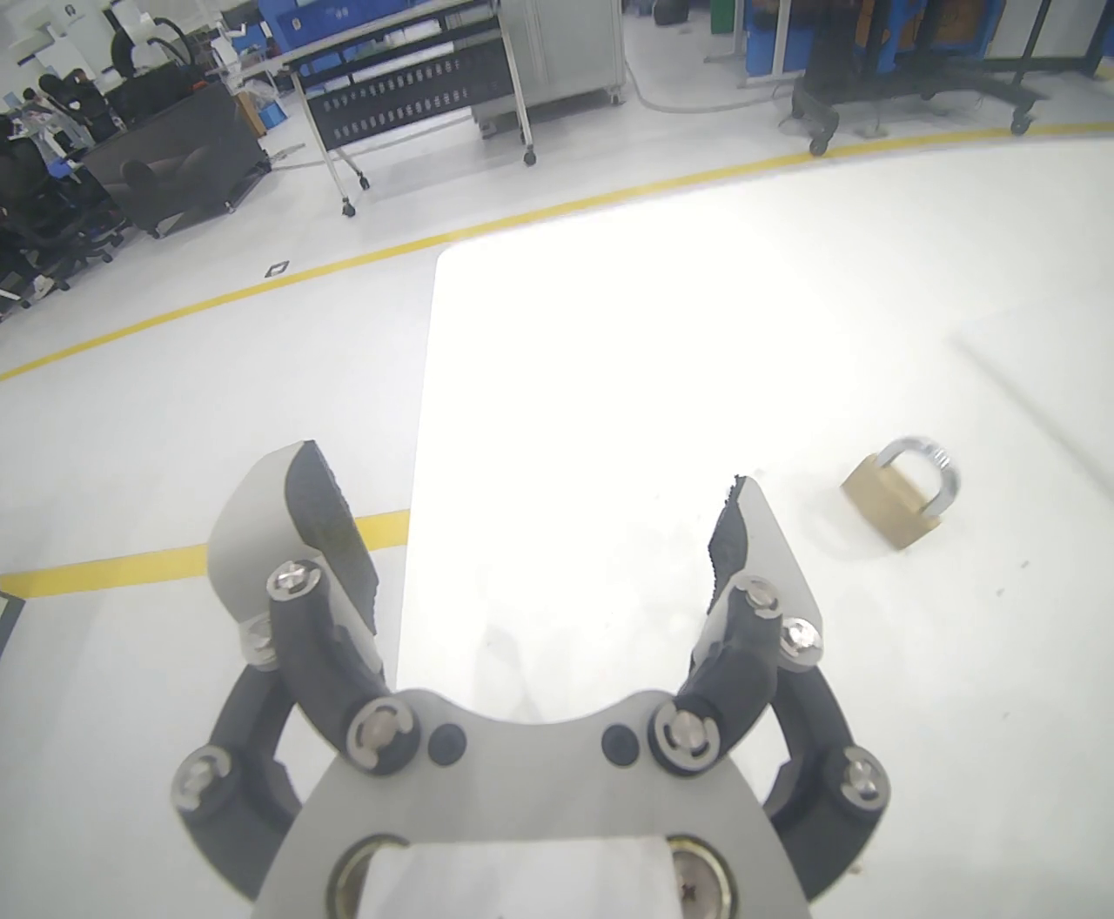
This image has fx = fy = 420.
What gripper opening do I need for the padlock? around 1.6 inches
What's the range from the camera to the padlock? around 7.7 inches
